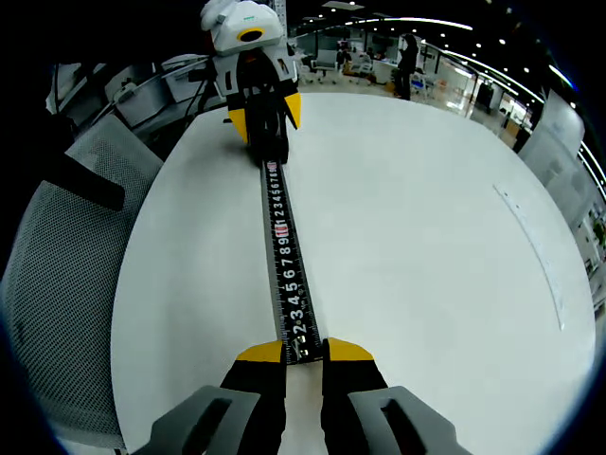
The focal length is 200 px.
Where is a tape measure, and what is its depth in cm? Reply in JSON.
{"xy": [294, 308], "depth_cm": 12.9}
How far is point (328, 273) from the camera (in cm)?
15.5
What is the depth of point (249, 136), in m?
0.229
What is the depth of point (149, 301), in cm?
13.9
